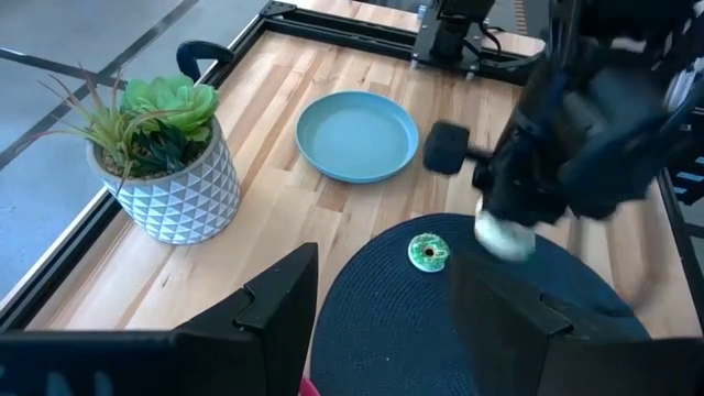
1. Distance from camera to the spot at (414, 193): does it exceed 0.92 meters?
no
2. closer to camera: the spot at (342, 91) or the spot at (561, 238)?
the spot at (561, 238)
3. Give the depth of the spot at (443, 135) relative to the camera.
0.385 meters
